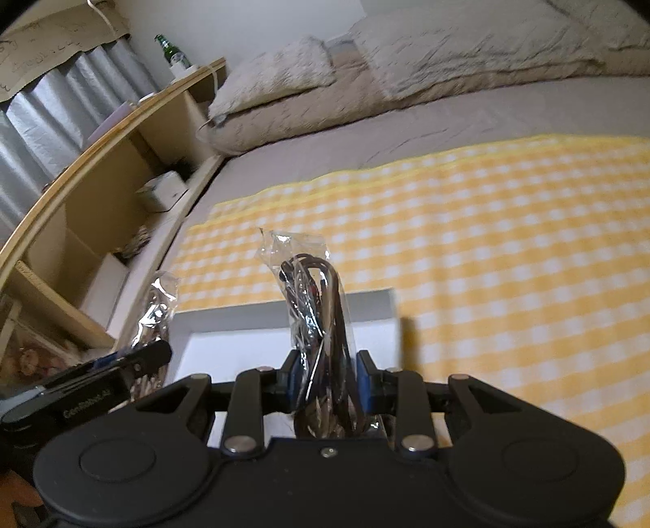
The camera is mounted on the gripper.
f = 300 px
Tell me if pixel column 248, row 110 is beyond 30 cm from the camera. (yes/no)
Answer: Yes.
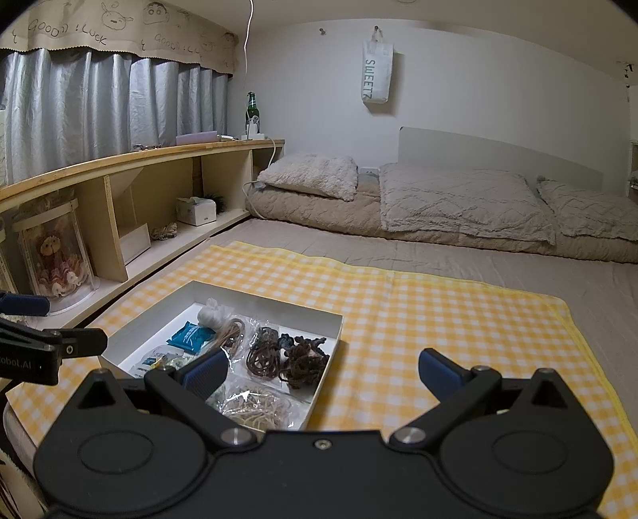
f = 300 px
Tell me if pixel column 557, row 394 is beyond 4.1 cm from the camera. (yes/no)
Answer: Yes.
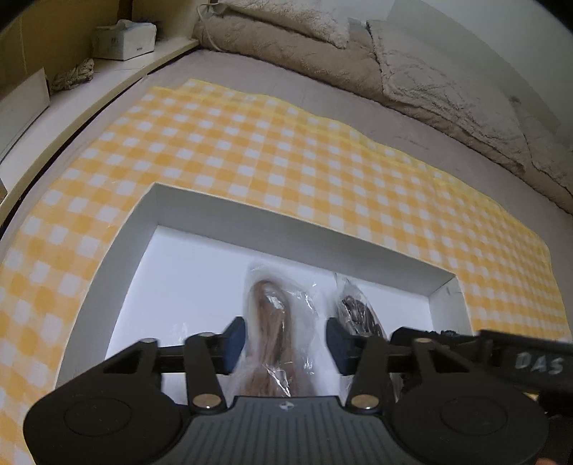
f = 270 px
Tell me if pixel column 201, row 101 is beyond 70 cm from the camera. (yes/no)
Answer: No.
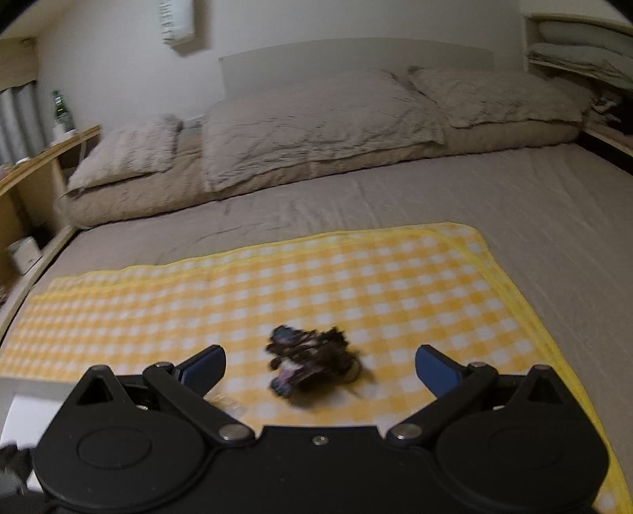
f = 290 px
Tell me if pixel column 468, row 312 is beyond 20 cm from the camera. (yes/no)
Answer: Yes.
